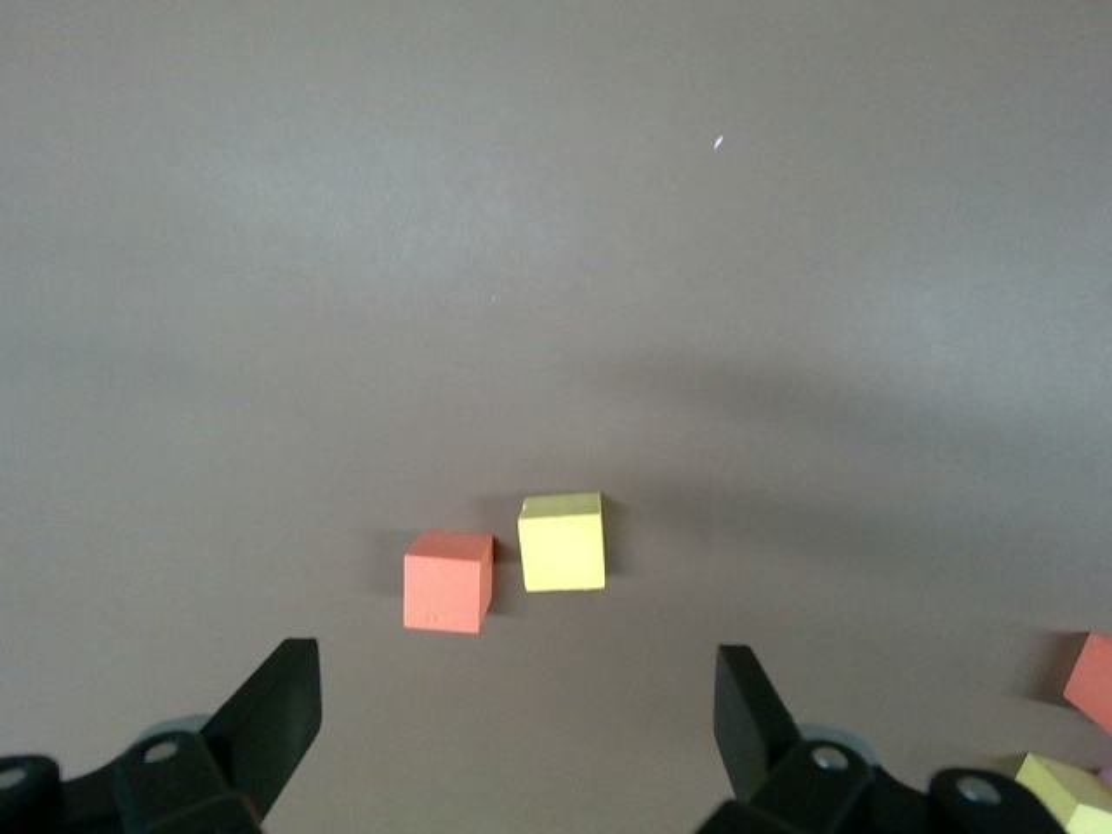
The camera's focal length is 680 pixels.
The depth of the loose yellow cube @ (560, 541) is 51.0 centimetres.
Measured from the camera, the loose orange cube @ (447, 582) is 51.9 centimetres away.
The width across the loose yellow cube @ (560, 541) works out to 6.3 centimetres.
